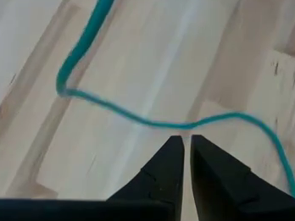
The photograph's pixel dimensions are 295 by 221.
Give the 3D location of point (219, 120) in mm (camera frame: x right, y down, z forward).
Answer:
(72, 10, 271)

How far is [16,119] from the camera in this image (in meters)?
0.26

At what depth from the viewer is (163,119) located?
269 mm

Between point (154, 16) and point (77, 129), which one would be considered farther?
point (154, 16)

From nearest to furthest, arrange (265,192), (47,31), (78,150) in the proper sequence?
(265,192)
(78,150)
(47,31)

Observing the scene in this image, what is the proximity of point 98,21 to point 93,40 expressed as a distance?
22mm

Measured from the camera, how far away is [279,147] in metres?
0.27

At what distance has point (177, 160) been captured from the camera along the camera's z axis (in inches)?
3.20

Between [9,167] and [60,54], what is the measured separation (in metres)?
0.12

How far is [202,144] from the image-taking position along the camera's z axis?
9.4 cm

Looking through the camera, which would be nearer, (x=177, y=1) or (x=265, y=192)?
(x=265, y=192)

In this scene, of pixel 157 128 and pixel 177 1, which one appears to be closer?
pixel 157 128

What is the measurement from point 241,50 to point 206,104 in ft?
0.24

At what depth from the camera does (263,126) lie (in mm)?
272

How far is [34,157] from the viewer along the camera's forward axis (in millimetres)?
256

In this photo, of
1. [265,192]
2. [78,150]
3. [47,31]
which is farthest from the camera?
[47,31]

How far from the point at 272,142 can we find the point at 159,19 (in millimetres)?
171

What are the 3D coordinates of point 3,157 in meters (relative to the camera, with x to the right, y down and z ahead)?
(-0.131, 0.042, 0.255)

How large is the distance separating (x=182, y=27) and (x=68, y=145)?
167mm

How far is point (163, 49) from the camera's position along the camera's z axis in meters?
0.28

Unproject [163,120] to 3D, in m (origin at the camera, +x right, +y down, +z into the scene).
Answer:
(0.016, 0.010, 0.268)

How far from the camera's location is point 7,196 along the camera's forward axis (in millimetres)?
248

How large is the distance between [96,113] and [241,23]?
0.599 feet
